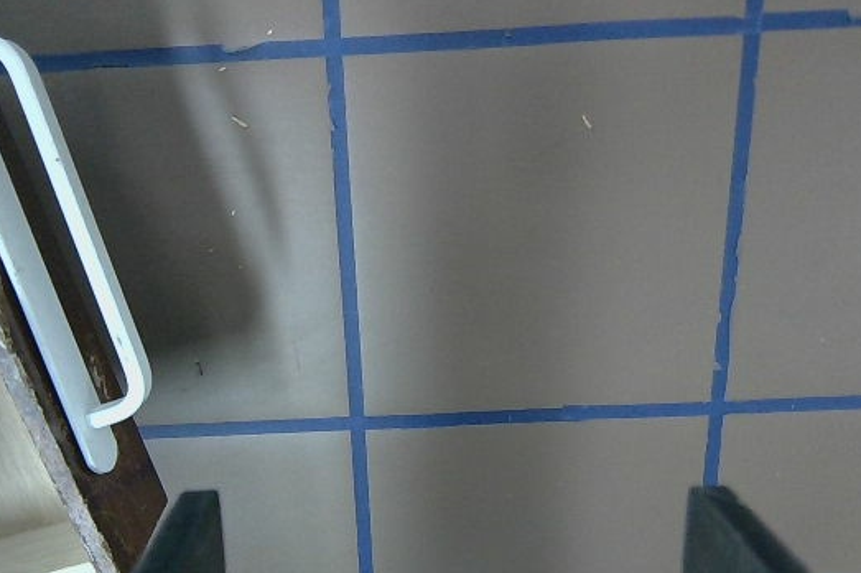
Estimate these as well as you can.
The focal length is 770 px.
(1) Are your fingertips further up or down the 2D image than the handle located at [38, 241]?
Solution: down
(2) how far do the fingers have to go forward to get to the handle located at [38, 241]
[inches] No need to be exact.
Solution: 7
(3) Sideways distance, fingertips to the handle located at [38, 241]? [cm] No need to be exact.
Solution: 16 to the left
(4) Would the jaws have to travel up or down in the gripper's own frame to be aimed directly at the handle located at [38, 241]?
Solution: up
